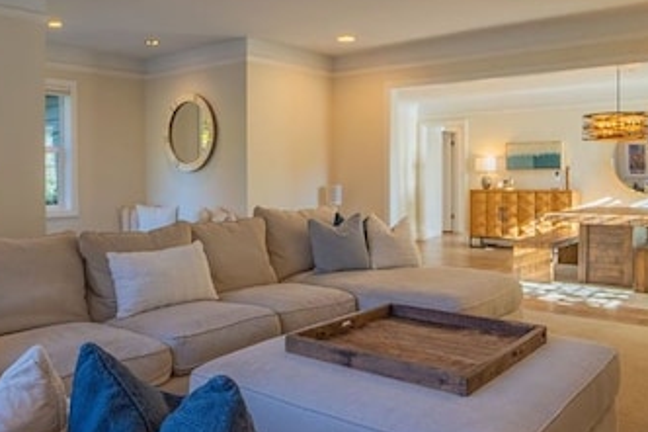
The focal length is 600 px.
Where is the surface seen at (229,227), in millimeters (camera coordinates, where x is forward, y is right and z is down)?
(3888, -602, 71)

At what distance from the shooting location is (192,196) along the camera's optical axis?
20.3 ft

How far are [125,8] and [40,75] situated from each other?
82 cm

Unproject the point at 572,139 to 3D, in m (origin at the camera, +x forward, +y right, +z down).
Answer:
(9.29, 3.92, -1.20)

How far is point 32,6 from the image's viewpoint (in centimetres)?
419

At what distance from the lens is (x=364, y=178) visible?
20.7 ft

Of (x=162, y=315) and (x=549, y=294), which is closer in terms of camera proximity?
(x=162, y=315)

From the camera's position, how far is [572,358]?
2.22 meters

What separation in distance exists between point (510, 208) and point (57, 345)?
26.6 ft

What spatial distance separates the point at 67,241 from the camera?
314 cm

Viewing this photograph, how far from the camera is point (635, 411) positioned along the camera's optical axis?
9.72 ft

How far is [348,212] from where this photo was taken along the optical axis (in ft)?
20.6

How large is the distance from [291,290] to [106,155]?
3610 mm

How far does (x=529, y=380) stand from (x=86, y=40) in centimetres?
520

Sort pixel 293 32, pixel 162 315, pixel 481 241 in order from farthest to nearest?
pixel 481 241 > pixel 293 32 > pixel 162 315

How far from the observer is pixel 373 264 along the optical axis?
14.0ft

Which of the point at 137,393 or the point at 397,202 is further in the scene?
the point at 397,202

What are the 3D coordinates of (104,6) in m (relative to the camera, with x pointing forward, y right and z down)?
(4.54, -1.64, -1.57)

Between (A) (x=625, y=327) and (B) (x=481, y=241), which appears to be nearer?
(A) (x=625, y=327)

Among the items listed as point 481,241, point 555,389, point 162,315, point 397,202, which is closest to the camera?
point 555,389

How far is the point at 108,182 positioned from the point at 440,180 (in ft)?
21.3

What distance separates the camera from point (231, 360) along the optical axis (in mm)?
2293

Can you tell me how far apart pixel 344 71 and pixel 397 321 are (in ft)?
13.4
